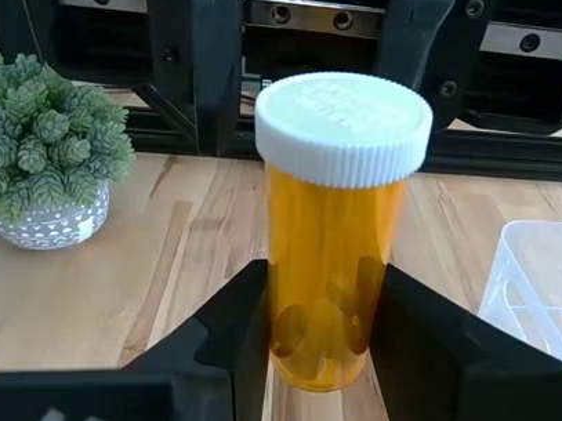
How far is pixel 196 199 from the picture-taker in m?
0.431

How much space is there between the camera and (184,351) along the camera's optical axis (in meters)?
0.063

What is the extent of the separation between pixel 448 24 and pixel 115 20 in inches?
4.31

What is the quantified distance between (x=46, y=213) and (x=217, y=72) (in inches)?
10.01

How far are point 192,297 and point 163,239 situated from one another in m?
0.072

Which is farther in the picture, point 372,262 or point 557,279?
point 557,279

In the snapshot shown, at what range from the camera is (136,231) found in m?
0.390

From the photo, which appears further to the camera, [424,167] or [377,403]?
[424,167]

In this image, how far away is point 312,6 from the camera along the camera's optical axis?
12.9 cm

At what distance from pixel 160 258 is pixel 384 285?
30.2 cm

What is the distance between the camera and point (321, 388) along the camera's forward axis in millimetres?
98

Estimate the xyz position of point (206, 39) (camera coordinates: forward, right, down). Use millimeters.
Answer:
(122, -21, -47)

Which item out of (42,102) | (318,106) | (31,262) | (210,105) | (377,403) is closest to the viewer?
(318,106)

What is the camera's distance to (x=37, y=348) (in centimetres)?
29.4

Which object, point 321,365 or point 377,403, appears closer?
point 321,365

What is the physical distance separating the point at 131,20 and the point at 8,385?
0.144 metres

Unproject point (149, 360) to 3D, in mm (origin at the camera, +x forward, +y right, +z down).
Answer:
(62, -18, 21)

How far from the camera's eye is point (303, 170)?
0.070 metres

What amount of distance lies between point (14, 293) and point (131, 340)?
0.101 meters

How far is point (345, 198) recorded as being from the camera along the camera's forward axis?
0.071 metres

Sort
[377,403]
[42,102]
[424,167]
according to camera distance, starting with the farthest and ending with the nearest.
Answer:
1. [424,167]
2. [42,102]
3. [377,403]

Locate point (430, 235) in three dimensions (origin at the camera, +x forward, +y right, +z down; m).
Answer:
(0.409, 0.137, 0.023)

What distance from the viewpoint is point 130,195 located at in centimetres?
42.8
